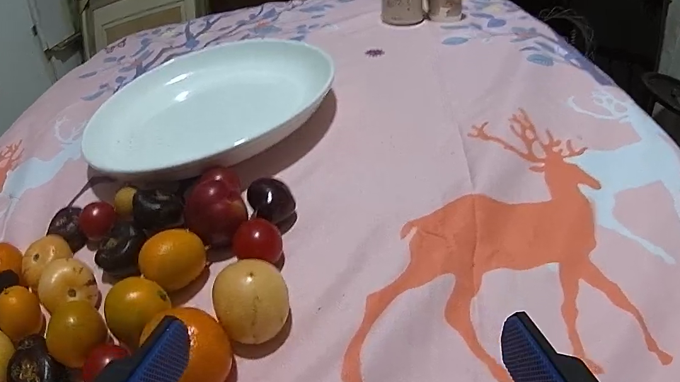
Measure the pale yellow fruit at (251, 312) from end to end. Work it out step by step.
Real size ≈ 4.1 cm
Edge pixels: (246, 259), (255, 344)
Apparent size = √((255 - 246)² + (344 - 259)²) = 85 px
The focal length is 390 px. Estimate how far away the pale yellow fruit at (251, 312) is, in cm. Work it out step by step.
Distance = focal length × real size / apparent size = 390 × 4.1 / 85 = 18.8 cm
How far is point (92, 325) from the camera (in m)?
0.17
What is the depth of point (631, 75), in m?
1.26
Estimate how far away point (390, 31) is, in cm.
52.6
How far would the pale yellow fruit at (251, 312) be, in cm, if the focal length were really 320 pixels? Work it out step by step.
Distance = focal length × real size / apparent size = 320 × 4.1 / 85 = 15.4 cm
